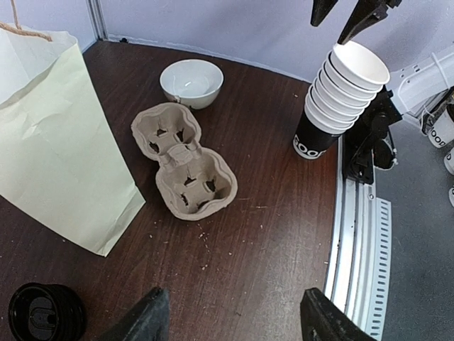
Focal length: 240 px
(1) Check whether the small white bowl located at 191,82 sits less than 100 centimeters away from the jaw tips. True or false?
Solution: true
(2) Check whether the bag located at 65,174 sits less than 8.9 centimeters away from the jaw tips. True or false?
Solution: false
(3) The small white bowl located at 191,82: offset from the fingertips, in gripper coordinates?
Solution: left 9.0 centimeters, then up 7.6 centimeters, then forward 42.9 centimeters
